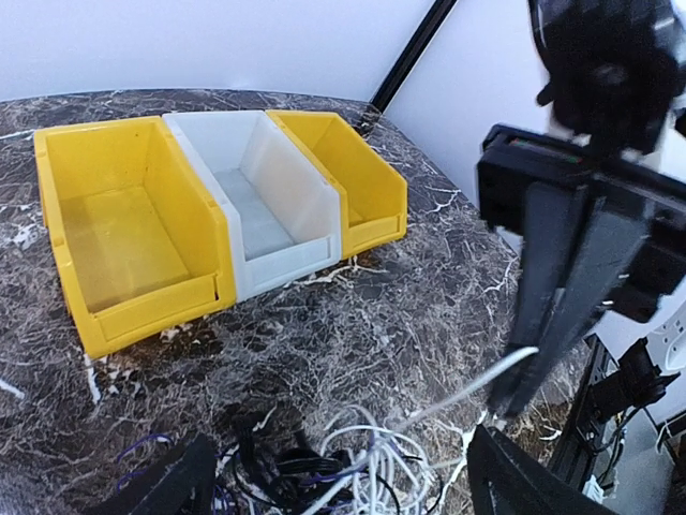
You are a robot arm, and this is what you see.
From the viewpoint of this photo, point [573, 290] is 10 cm away.
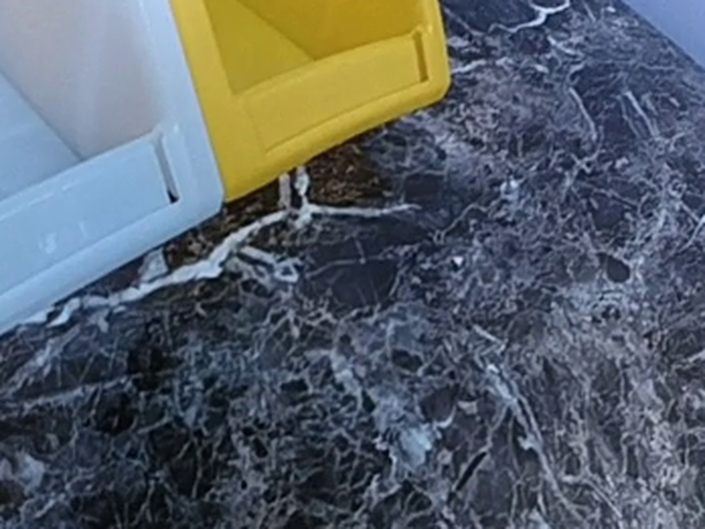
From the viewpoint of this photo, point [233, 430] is 18 cm away.
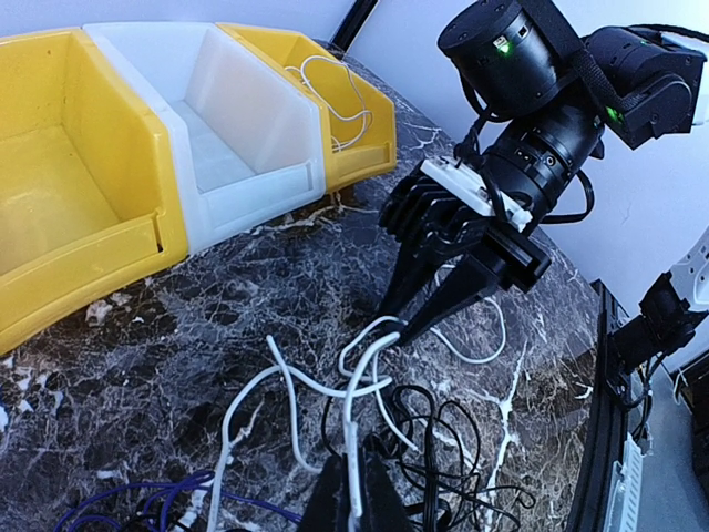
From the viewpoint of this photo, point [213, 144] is 29 cm away.
